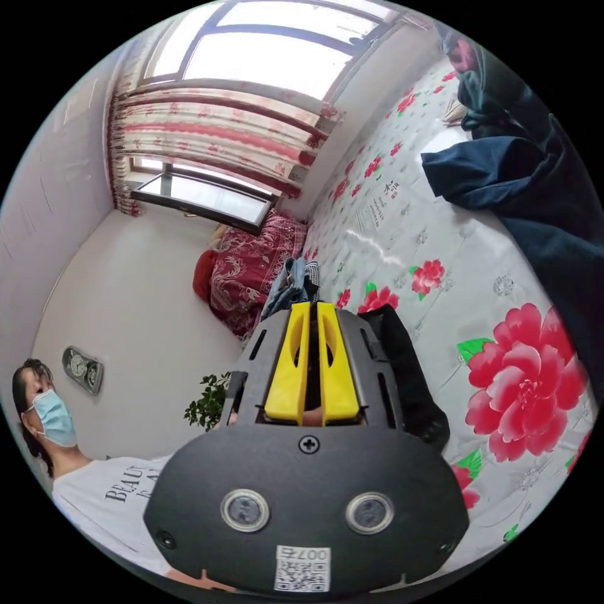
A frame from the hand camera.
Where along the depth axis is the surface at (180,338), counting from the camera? 1.40 m
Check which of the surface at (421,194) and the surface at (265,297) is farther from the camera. the surface at (265,297)
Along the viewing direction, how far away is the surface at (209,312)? 1.62 m
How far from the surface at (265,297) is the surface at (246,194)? 1.40 m
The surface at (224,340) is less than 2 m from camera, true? yes
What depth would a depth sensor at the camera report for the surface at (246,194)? 1.76 m
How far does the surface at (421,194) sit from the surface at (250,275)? 1.17 m
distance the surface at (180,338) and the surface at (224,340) 0.43 m
